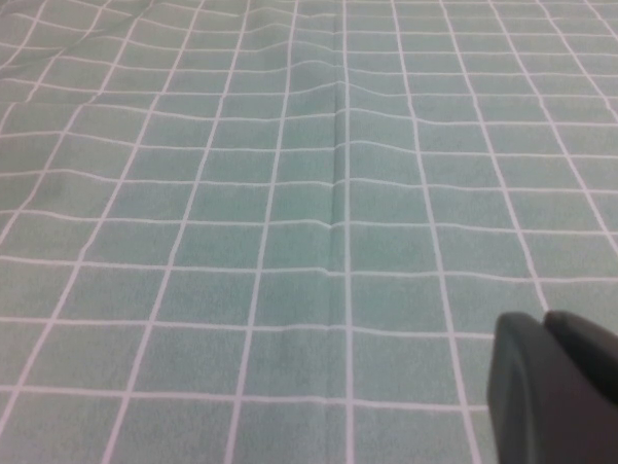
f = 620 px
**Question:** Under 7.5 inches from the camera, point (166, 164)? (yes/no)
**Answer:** No.

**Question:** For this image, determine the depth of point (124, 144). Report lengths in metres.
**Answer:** Around 0.370 metres.

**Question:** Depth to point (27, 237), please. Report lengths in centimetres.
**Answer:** Around 30.7 centimetres.

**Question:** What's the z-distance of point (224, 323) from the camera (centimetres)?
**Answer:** Around 26.4 centimetres.

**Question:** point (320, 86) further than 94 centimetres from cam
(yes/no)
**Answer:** No.

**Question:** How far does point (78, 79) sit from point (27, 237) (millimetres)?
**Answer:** Around 163 millimetres.

